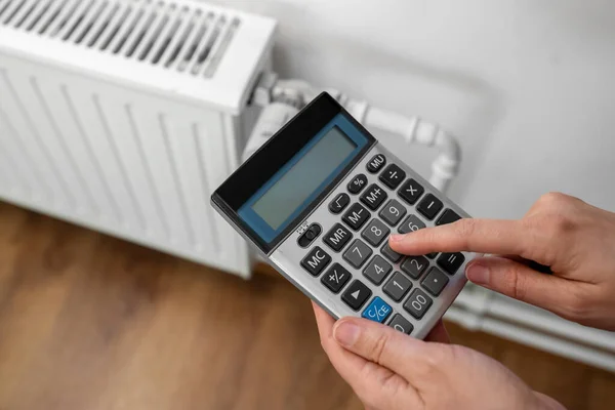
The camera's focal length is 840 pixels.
What's the distance from my viewpoint to the blue display screen?
A. 45.8 cm B. 7.7 cm C. 13.9 cm D. 25.2 cm
Answer: A. 45.8 cm
What's the distance from my viewpoint to the calculator located at <344, 219>?
A. 97.3 cm B. 45.8 cm
Answer: B. 45.8 cm
What's the distance from my viewpoint to point <479, 57>?
A. 109.4 cm B. 226.1 cm C. 467.3 cm D. 52.9 cm
Answer: D. 52.9 cm
What's the distance from my viewpoint to point <601, 240>?
A. 28.5 cm B. 43.6 cm C. 101.9 cm D. 66.7 cm
Answer: B. 43.6 cm
What's the distance from my viewpoint to point <289, 160>?
A. 99.0 cm B. 45.6 cm
Answer: B. 45.6 cm
